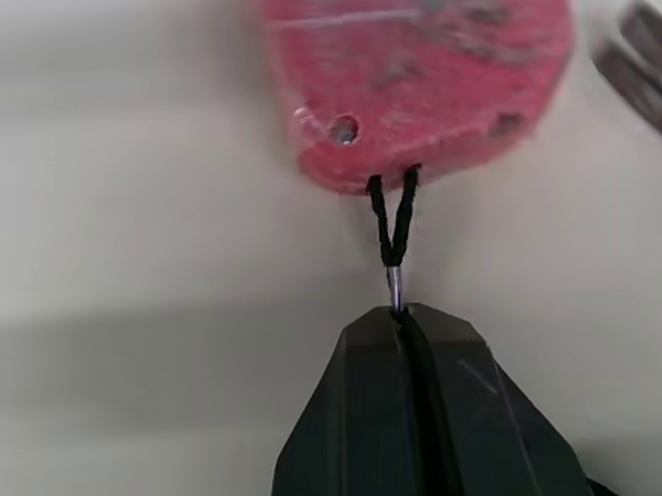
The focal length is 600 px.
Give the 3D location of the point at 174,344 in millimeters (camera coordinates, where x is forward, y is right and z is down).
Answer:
(100, -26, 16)

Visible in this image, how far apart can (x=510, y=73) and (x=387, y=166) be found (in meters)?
0.02

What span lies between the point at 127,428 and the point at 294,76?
0.200ft

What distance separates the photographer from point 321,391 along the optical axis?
0.235 ft

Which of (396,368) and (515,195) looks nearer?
(396,368)

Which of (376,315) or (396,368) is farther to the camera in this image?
(376,315)

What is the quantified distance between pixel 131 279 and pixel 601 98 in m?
0.09

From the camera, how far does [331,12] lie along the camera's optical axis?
97 millimetres

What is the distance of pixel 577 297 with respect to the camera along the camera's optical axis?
4.02 inches

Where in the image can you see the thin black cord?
(402, 222)

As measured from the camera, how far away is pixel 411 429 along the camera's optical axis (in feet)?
0.21

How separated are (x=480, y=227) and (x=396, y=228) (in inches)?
0.67

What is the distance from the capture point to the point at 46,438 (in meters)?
0.10

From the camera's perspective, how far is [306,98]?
0.303ft

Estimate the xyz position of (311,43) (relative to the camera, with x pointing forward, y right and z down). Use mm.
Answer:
(95, -3, -32)

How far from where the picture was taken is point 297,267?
104mm

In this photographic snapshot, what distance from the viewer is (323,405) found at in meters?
0.07

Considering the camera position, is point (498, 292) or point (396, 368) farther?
point (498, 292)
